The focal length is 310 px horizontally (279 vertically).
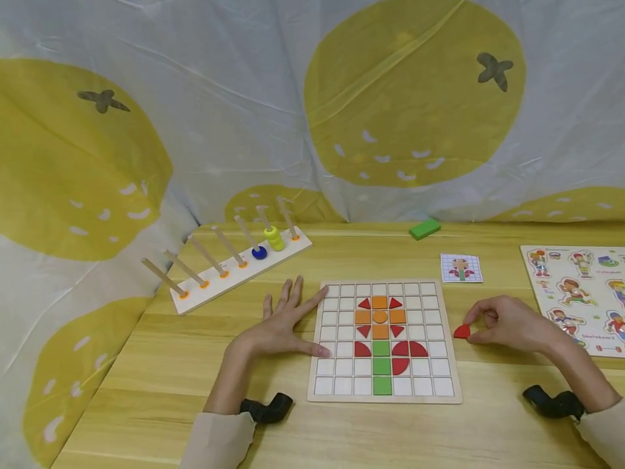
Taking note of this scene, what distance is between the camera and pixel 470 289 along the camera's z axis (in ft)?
1.70

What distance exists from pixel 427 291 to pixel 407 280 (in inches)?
1.67

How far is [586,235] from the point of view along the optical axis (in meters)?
0.54

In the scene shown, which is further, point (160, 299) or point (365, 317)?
point (160, 299)

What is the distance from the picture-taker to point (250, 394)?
481 millimetres

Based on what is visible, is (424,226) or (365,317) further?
(424,226)

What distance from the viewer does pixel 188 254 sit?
726mm

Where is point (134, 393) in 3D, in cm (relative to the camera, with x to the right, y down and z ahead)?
(-27.5, 27.7, 52.3)

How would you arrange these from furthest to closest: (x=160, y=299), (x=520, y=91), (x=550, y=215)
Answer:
(x=160, y=299) > (x=550, y=215) > (x=520, y=91)

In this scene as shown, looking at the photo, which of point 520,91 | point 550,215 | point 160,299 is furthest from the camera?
point 160,299

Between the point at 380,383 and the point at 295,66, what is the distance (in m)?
0.52

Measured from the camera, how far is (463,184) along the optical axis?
1.785ft

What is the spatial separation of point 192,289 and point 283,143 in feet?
1.17

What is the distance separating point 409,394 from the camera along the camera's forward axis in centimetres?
42.9

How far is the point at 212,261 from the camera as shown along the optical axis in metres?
0.62

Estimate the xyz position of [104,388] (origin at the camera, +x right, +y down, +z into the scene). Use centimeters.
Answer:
(-33.0, 27.4, 54.0)

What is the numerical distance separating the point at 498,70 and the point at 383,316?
44.0cm

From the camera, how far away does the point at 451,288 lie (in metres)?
0.53

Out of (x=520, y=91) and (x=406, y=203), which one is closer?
(x=520, y=91)

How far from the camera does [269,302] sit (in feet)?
1.91

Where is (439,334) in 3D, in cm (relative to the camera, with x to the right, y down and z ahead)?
(20.5, 18.0, 47.3)

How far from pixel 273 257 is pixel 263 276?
4.7cm

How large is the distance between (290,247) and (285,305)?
14.5cm
